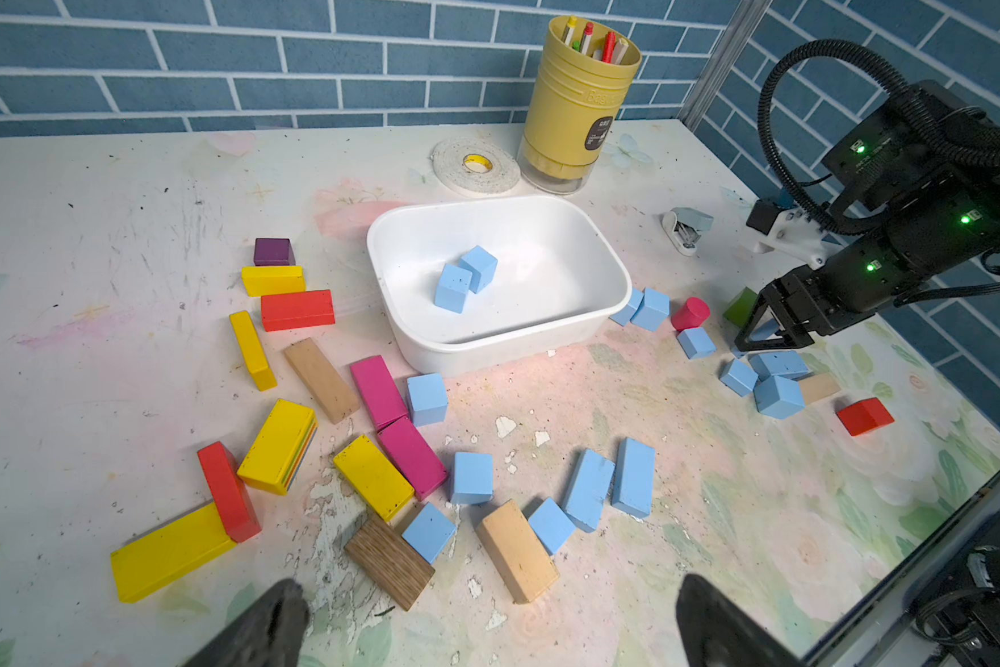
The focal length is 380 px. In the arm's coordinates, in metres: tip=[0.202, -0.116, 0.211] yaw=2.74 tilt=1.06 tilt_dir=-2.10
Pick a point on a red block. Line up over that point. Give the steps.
Red block: pixel (218, 464)
Where the gripper would land: (423, 613)
Offset right in the picture: about -0.146 m
Offset up in the picture: about 0.077 m
Picture right, in the arm's axes = (cos(yaw), sin(yaw)) = (cos(2.74), sin(2.74)) = (-0.920, 0.391)
Picture up, in the arm's axes = (-sin(yaw), cos(yaw)) = (-0.391, -0.920)
Move = offset right * picture right + offset up * picture up = -0.146 * (-0.920, 0.391) + 0.077 * (-0.391, -0.920) = (0.104, -0.128) m
New position = tip + move = (0.202, -0.116) + (0.104, -0.128) = (0.306, -0.244) m
Distance to move = sqrt(0.104^2 + (-0.128)^2) = 0.165 m
Already lined up (within 0.02 m)? 0.165 >= 0.02, so no
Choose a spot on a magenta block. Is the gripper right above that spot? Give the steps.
Magenta block: pixel (404, 443)
Where the gripper would land: (423, 613)
Offset right in the picture: about -0.027 m
Offset up in the picture: about 0.106 m
Picture right, in the arm's axes = (cos(yaw), sin(yaw)) = (cos(2.74), sin(2.74)) = (-0.920, 0.391)
Picture up, in the arm's axes = (-sin(yaw), cos(yaw)) = (-0.391, -0.920)
Move = offset right * picture right + offset up * picture up = -0.027 * (-0.920, 0.391) + 0.106 * (-0.391, -0.920) = (-0.017, -0.108) m
New position = tip + move = (0.202, -0.116) + (-0.017, -0.108) = (0.185, -0.224) m
Distance to move = sqrt((-0.017)^2 + (-0.108)^2) = 0.109 m
Lined up (within 0.02 m)? 0.109 >= 0.02, so no
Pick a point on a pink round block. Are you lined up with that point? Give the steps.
Pink round block: pixel (691, 315)
Where the gripper would land: (423, 613)
Offset right in the picture: about 0.274 m
Offset up in the picture: about 0.267 m
Picture right, in the arm's axes = (cos(yaw), sin(yaw)) = (cos(2.74), sin(2.74)) = (-0.920, 0.391)
Picture up, in the arm's axes = (-sin(yaw), cos(yaw)) = (-0.391, -0.920)
Move = offset right * picture right + offset up * picture up = 0.274 * (-0.920, 0.391) + 0.267 * (-0.391, -0.920) = (-0.356, -0.139) m
New position = tip + move = (0.202, -0.116) + (-0.356, -0.139) = (-0.154, -0.255) m
Distance to move = sqrt((-0.356)^2 + (-0.139)^2) = 0.382 m
Lined up (within 0.02 m)? 0.382 >= 0.02, so no
